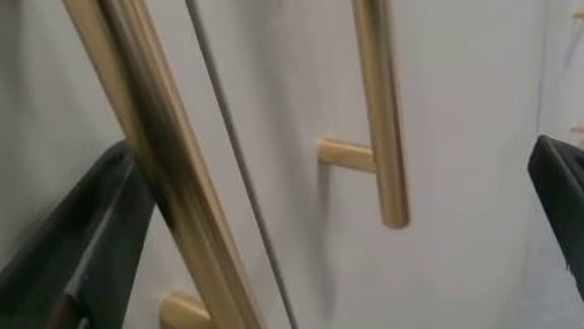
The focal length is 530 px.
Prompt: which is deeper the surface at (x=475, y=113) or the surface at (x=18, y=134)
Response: the surface at (x=475, y=113)

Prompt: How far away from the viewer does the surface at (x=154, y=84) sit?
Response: about 9.0 centimeters

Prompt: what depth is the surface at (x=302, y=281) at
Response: about 19.8 centimeters

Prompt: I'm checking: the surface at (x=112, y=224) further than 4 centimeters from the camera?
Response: yes

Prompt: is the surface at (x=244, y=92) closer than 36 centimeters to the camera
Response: yes

